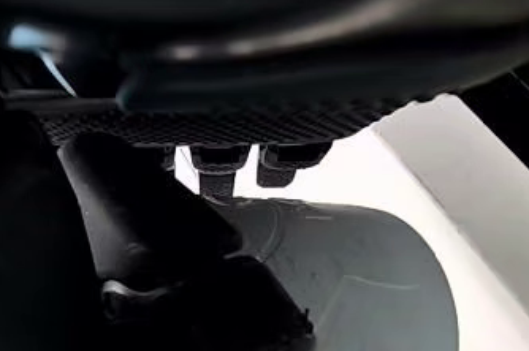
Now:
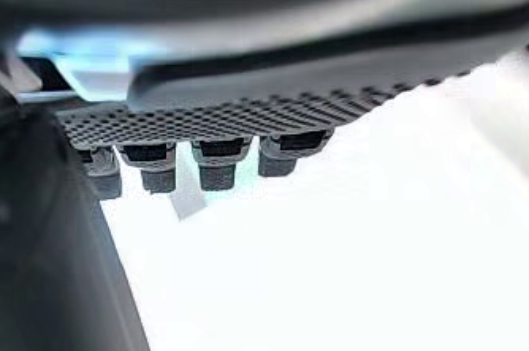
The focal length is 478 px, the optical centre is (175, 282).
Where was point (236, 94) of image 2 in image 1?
on the gripper
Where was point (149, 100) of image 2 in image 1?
on the gripper
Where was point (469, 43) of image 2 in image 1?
on the gripper
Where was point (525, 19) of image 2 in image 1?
on the gripper
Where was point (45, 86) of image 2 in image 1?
on the gripper
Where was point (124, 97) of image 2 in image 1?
on the gripper
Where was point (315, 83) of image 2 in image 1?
on the gripper
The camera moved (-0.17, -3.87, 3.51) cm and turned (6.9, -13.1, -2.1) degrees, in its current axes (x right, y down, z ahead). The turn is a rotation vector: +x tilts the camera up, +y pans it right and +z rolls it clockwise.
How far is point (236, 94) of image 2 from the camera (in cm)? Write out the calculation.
In image 1: it moves with the camera, so can't triangulate
Depth ≈ 6.3 cm
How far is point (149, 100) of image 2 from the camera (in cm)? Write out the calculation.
In image 1: it moves with the camera, so can't triangulate
Depth ≈ 6.3 cm
